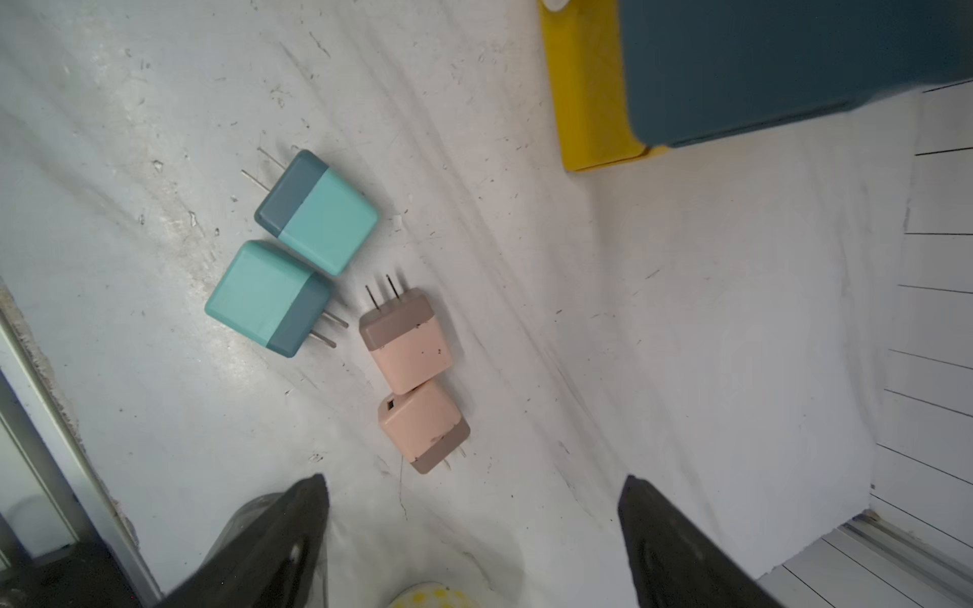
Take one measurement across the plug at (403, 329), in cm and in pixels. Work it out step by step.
Physical size ≈ 4.0 cm
Edge pixels: (368, 349), (433, 313)
Size in the image = √((433 − 368)² + (349 − 313)²) = 74 px
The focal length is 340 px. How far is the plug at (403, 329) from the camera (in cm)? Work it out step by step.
Distance = focal length × physical size ÷ size in the image = 340 × 4.0 ÷ 74 = 18.4 cm
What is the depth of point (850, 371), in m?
0.39
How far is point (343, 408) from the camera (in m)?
0.21
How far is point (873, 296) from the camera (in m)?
0.37
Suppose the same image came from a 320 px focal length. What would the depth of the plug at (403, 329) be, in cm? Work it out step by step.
Distance = focal length × physical size ÷ size in the image = 320 × 4.0 ÷ 74 = 17.3 cm
